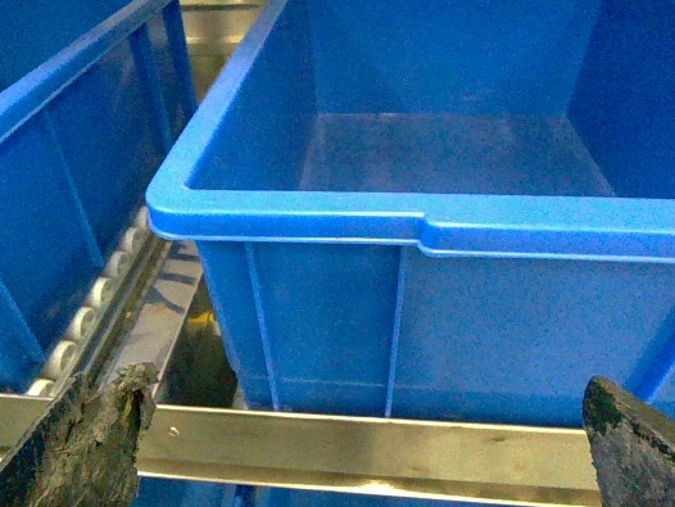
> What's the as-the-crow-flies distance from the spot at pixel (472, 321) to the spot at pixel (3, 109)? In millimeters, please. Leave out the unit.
281
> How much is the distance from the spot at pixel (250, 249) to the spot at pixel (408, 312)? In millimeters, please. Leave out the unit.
78
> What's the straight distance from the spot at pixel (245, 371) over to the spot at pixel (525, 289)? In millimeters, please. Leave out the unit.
159
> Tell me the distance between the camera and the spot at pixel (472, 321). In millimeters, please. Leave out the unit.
237
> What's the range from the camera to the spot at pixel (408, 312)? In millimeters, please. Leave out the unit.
237
